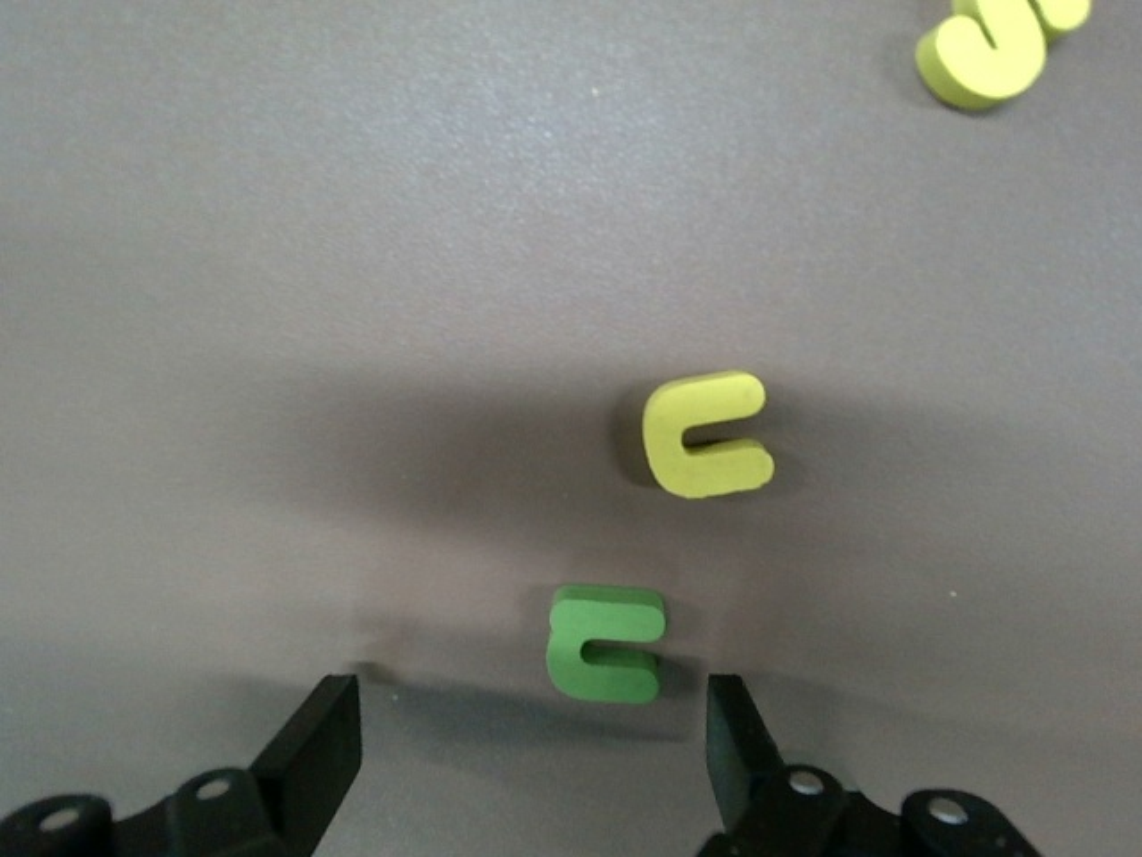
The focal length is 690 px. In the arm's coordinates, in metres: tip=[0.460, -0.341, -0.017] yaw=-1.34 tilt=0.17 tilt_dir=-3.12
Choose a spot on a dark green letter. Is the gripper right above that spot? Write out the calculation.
Dark green letter: pixel (575, 640)
Going straight down, the gripper lands at: (533, 697)
Offset right in the picture ≈ 0.011 m
Offset up in the picture ≈ 0.023 m
Picture right, in the arm's axes = (cos(yaw), sin(yaw)) = (cos(-1.34), sin(-1.34)) = (0.229, -0.973)
Picture up, in the arm's axes = (-sin(yaw), cos(yaw)) = (0.973, 0.229)
Move = offset right × picture right + offset up × picture up = 0.011 × (0.229, -0.973) + 0.023 × (0.973, 0.229) = (0.025, -0.005) m
New position = tip + move = (0.460, -0.341) + (0.025, -0.005) = (0.485, -0.346) m
Distance to move = √(0.025² + (-0.005)²) = 0.025 m
Lined up (within 0.02 m)? 0.025 ≥ 0.02, so no
